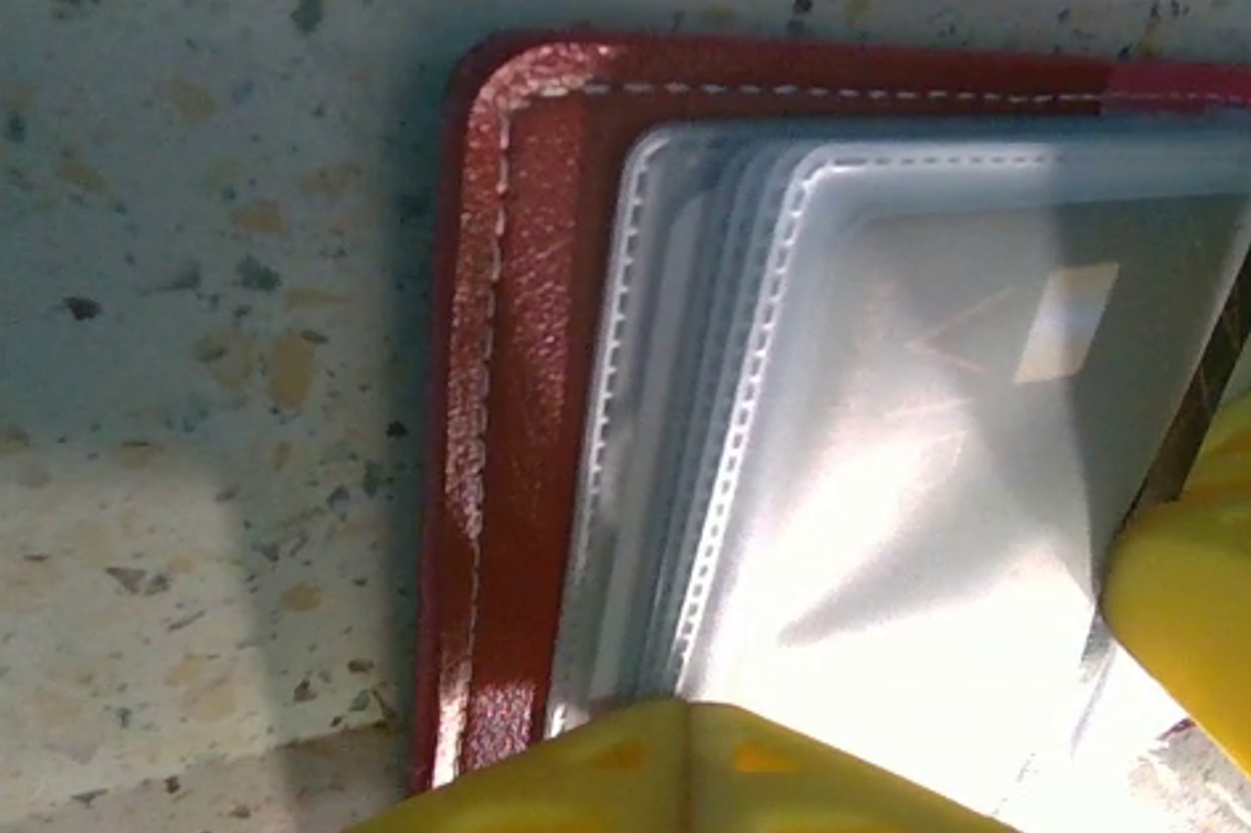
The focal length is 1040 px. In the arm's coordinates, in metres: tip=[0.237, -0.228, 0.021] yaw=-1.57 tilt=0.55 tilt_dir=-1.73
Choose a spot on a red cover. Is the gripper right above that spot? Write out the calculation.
Red cover: pixel (549, 115)
Going straight down, the gripper lands at: (620, 669)
Offset right in the image ≈ -0.007 m
Offset up in the image ≈ 0.059 m
Image right, in the arm's axes = (cos(yaw), sin(yaw)) = (cos(-1.57), sin(-1.57)) = (0.001, -1.000)
Image up, in the arm's axes = (-sin(yaw), cos(yaw)) = (1.000, 0.001)
Move = offset right × image right + offset up × image up = -0.007 × (0.001, -1.000) + 0.059 × (1.000, 0.001) = (0.059, 0.007) m
Target = tip + move = (0.237, -0.228) + (0.059, 0.007) = (0.296, -0.221) m
Length of the move = √(0.059² + 0.007²) = 0.059 m
Lined up (within 0.02 m)? 0.059 ≥ 0.02, so no
